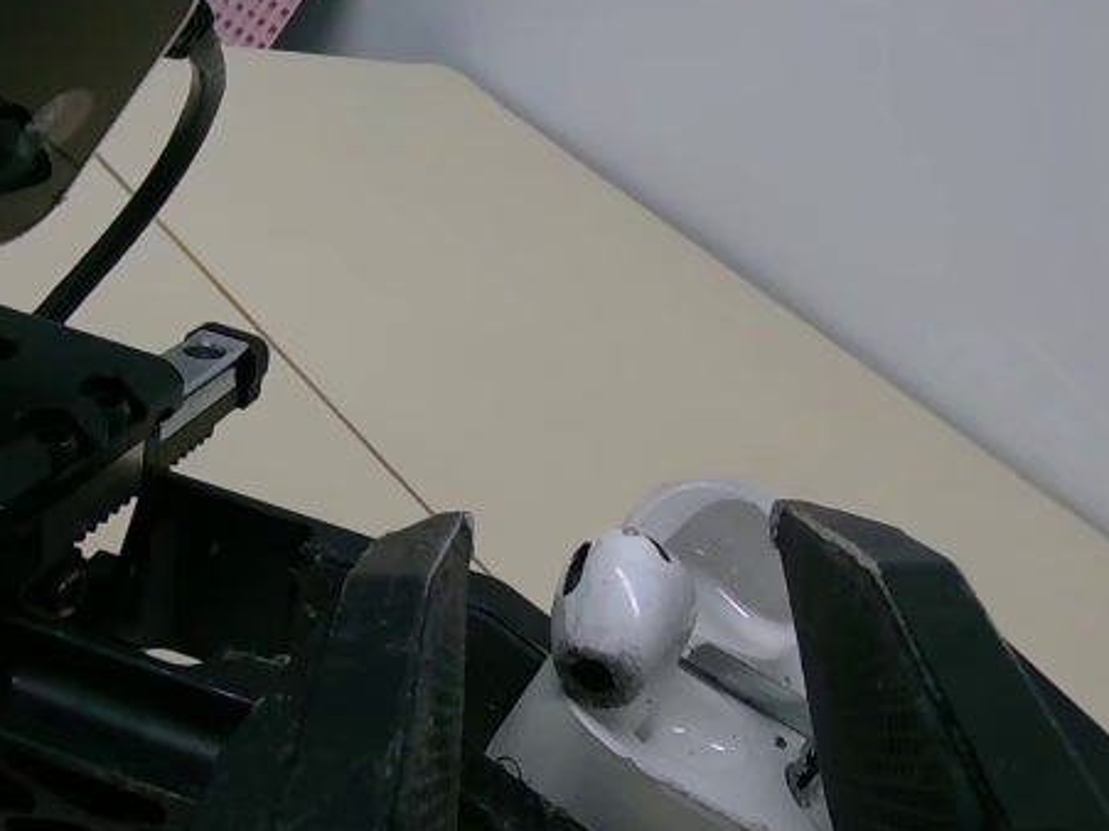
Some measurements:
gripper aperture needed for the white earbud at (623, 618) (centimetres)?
1.5 cm.
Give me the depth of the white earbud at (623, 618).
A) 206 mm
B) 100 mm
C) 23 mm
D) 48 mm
B)
